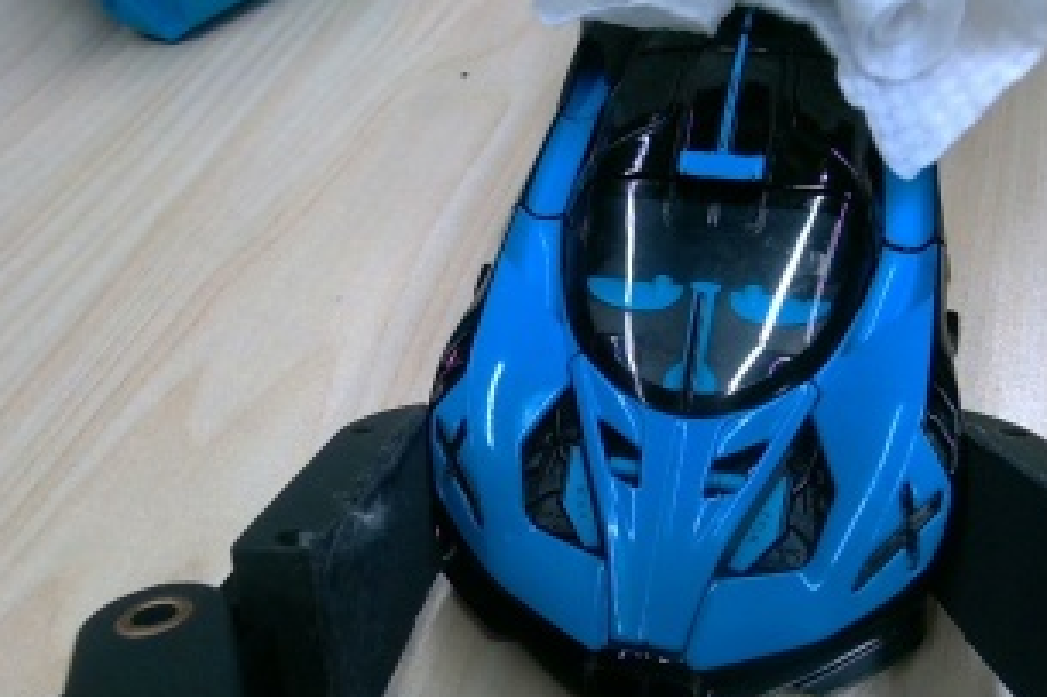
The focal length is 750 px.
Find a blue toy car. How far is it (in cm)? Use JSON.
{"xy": [695, 400], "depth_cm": 8.3}
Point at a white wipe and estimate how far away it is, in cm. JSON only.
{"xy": [932, 49], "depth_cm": 10.2}
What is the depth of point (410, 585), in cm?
8.3
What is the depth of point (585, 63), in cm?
10.3
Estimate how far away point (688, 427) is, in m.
0.08
